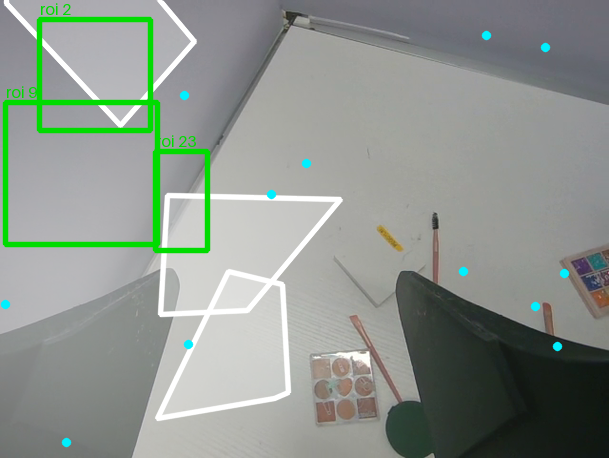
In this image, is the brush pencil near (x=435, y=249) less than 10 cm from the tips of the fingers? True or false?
false
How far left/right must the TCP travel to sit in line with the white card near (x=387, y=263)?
It's 10.3 cm right.
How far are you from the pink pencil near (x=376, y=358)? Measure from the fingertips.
28.3 cm.
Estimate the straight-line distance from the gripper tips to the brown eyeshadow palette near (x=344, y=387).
I estimate 27.5 cm.
